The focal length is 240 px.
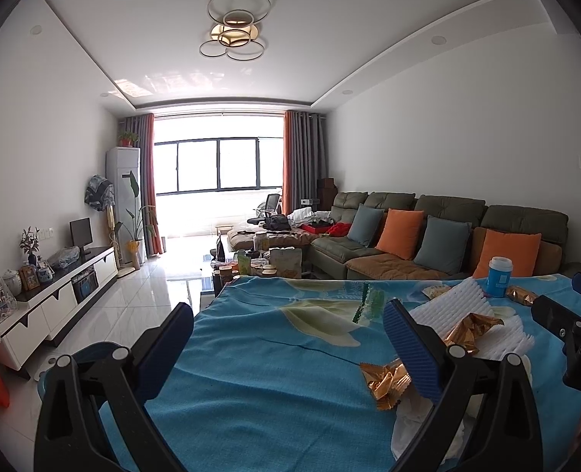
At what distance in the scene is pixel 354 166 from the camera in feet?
9.96

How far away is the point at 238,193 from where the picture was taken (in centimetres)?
461.6

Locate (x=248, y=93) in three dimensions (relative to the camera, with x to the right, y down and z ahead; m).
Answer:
(-0.597, -2.025, 2.873)

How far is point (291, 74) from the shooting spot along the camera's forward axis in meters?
2.42

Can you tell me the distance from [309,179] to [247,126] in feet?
5.26

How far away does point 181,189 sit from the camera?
4225mm

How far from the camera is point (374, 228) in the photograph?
83.61 inches

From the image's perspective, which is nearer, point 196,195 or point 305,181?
point 305,181

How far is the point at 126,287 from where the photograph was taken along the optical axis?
2006 millimetres

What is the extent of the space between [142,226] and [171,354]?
11.302 feet

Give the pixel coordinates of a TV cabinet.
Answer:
[56, 292]

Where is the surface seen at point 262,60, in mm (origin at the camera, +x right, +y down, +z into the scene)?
(-301, -1929, 2053)

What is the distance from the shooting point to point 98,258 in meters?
1.74

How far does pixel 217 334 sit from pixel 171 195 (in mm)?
4578

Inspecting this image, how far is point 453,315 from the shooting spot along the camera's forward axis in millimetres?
238

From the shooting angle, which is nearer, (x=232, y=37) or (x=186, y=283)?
(x=232, y=37)

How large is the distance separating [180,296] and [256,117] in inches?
119.50
